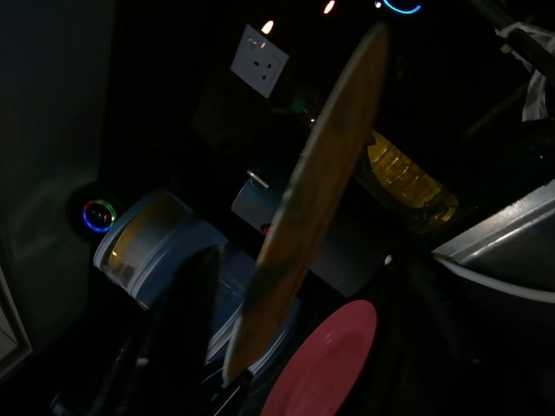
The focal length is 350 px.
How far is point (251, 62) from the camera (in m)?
0.557
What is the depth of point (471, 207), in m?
0.429
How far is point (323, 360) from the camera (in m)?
0.468
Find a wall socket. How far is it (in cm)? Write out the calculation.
Position in the image: (258, 62)
Edge pixels: (239, 47), (278, 76)
Size in pixels = √((278 − 239)² + (76 − 47)²) = 49 px
Physical size ≈ 7.9 cm
Distance from the camera = focal length × physical size ÷ size in pixels = 350 × 7.9 ÷ 49 = 56.4 cm
